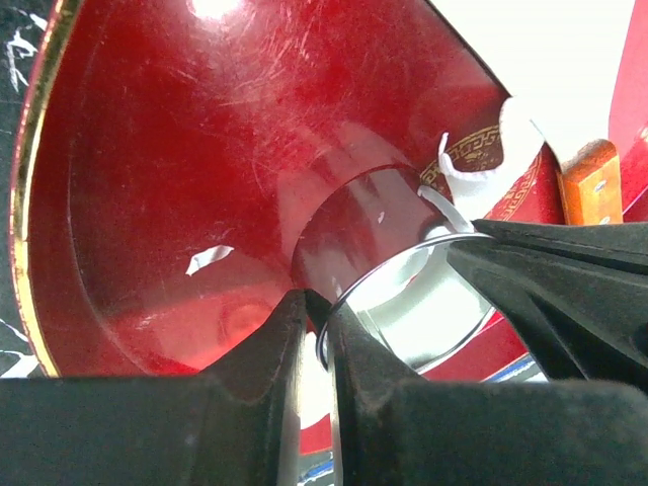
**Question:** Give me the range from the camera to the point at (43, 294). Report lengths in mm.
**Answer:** 91

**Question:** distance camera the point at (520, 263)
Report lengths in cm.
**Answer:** 11.8

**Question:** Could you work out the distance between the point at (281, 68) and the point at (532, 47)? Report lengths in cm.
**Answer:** 7.9

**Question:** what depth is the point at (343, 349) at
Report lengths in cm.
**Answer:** 9.2

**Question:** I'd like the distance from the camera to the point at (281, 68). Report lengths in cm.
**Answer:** 10.3

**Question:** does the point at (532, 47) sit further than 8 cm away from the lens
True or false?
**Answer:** true

